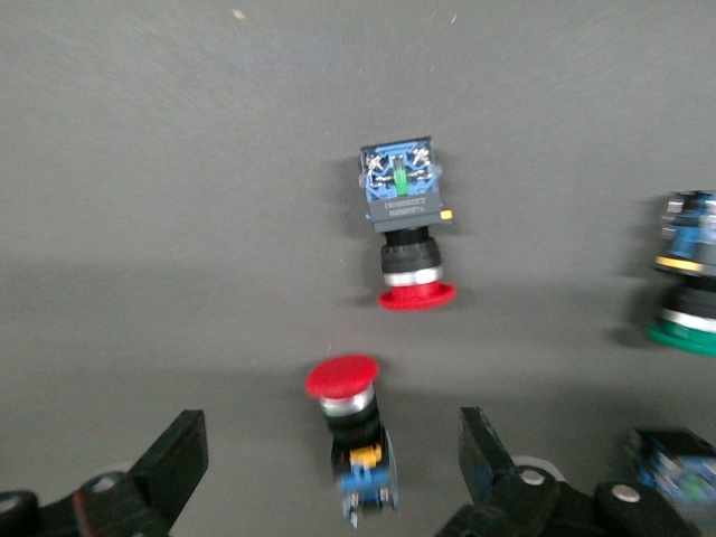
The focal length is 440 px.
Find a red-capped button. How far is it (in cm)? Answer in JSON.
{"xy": [341, 377], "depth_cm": 22.2}
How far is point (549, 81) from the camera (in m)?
0.210
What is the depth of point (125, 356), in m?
0.247
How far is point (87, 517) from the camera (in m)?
0.092
